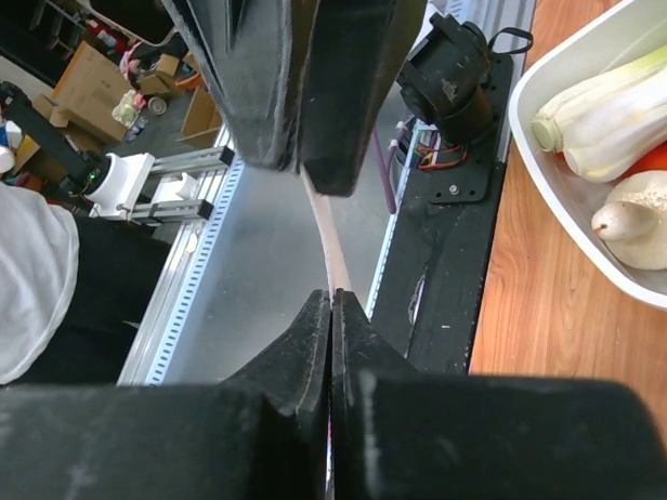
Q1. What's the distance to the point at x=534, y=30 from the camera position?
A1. 56.0 cm

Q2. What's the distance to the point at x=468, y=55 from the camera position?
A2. 42.7 cm

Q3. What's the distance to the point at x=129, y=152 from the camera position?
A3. 358.6 cm

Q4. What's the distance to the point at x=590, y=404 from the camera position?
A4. 3.3 cm

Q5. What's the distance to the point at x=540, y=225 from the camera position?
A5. 45.4 cm

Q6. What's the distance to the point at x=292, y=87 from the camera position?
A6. 10.9 cm

